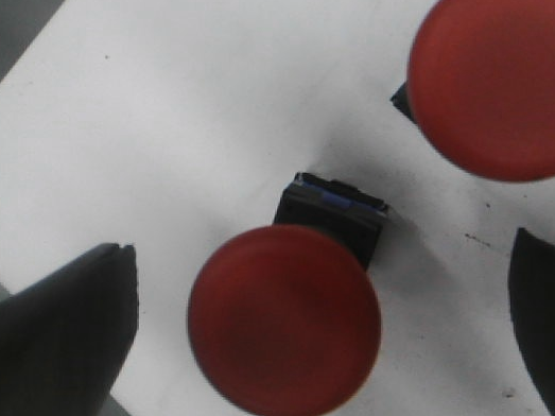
Q: lateral offset of the red button at column 522, row 61 from the end effector's fingertips. Give it in mm. A rough figure will do. Write numbers in words.
Answer: Thirty-five millimetres to the right
